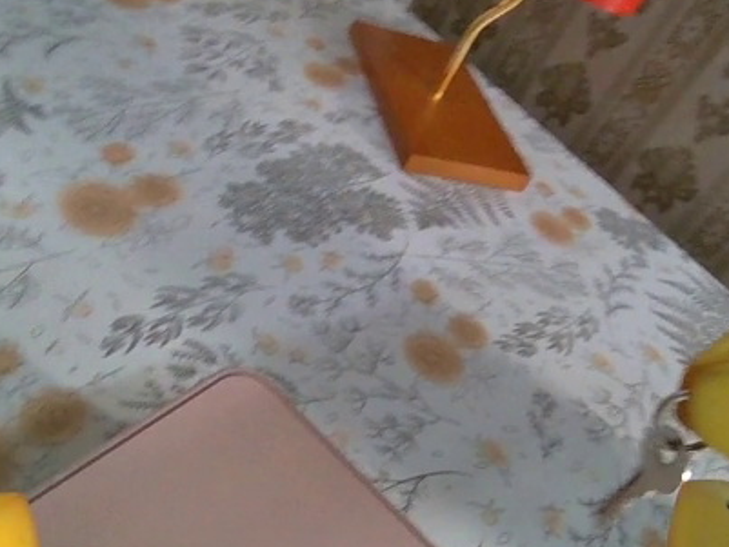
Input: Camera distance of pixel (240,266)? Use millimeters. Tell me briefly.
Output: Close to 427 millimetres.
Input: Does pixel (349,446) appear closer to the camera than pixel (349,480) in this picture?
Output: No.
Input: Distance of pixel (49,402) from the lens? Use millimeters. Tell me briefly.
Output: 319 millimetres.
